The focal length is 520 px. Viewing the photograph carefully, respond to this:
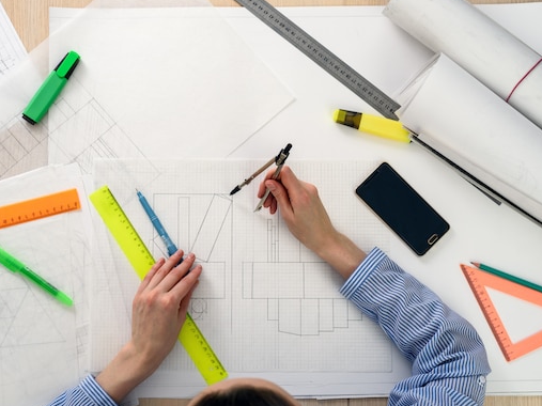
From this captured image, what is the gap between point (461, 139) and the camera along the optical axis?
866mm

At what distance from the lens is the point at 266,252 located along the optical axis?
0.92 m

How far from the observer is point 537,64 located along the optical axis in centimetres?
87

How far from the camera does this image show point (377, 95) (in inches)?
37.0

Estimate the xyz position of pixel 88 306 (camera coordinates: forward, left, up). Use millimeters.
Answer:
(896, 317, -179)

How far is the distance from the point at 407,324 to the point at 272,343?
23cm

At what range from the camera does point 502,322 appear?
36.8 inches

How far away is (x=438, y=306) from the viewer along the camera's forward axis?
87 cm

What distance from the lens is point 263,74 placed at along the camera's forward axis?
931 millimetres

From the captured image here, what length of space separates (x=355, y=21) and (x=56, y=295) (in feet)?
2.33

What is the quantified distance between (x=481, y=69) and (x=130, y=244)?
656mm

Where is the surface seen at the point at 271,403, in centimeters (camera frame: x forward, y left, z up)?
(62, 0, -24)

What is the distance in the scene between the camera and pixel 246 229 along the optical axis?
0.92 metres

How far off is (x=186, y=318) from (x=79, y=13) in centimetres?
57

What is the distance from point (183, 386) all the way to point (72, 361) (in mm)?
196

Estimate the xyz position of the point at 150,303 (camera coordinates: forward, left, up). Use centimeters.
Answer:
(86, 20, -17)

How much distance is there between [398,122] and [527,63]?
0.22m

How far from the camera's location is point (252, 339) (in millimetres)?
905
